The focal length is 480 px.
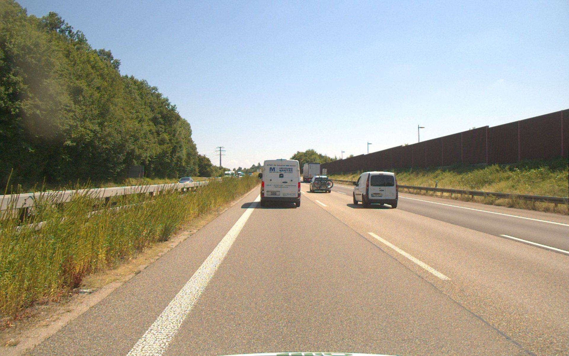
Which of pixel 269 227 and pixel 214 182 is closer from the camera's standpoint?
pixel 269 227

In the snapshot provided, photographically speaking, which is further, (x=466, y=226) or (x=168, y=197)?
(x=466, y=226)

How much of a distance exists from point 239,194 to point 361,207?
49.7 ft

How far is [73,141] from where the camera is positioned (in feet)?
175

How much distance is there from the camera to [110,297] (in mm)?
6046

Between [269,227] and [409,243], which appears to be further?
[269,227]

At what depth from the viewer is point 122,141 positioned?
69842mm

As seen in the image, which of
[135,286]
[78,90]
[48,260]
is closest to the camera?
[48,260]

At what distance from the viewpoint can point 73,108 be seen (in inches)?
1880

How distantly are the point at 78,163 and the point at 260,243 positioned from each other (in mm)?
57881

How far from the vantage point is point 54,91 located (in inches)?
1793

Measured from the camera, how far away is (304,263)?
8.44 m

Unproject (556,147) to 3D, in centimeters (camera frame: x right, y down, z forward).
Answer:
(2011, -194, 3594)

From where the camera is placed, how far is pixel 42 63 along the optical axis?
44253 mm

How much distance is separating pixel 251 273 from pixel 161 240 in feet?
14.1

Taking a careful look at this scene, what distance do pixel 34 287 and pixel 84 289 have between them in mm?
917

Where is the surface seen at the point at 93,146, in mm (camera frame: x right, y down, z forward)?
(-25333, -3491, 61894)

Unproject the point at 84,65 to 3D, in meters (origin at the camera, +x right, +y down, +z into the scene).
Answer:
(-25.77, -13.15, 60.14)

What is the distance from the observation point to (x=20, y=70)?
45.1m

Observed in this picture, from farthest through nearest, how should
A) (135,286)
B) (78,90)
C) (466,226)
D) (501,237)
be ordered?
(78,90)
(466,226)
(501,237)
(135,286)

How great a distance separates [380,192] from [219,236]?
1297 centimetres

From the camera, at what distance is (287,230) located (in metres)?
13.5

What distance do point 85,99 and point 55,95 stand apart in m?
8.03
